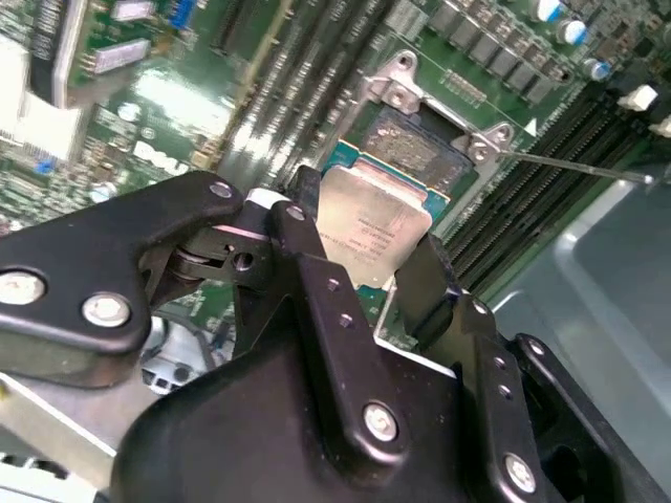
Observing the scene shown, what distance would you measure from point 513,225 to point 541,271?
30 millimetres

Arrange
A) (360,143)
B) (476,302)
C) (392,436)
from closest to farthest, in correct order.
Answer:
(392,436)
(476,302)
(360,143)

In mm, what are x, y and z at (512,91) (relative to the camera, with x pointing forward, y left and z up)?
(179, -77, 69)

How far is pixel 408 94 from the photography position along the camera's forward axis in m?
0.177

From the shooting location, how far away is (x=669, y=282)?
0.161 m

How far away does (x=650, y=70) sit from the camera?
0.571 ft

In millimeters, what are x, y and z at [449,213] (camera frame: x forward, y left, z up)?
(210, -58, 18)

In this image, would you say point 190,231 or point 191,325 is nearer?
point 190,231

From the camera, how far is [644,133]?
181 millimetres

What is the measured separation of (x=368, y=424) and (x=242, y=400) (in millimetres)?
19

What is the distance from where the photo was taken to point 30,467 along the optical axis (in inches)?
8.34

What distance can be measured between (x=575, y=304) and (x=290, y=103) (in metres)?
0.159

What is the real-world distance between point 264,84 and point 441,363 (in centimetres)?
13.6

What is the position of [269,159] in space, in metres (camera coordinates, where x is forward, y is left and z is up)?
(0.195, 0.030, 0.042)

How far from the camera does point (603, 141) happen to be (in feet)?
0.617

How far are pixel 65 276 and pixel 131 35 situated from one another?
0.335ft

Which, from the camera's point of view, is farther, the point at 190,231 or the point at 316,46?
the point at 316,46

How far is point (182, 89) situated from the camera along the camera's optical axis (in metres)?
0.182

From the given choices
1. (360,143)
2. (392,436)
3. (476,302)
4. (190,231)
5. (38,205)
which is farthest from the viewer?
(38,205)

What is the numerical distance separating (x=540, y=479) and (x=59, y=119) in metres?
0.215

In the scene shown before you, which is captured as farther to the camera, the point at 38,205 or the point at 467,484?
the point at 38,205

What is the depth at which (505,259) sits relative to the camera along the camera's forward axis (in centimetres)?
22.4

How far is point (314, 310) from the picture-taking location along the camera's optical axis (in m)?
0.076
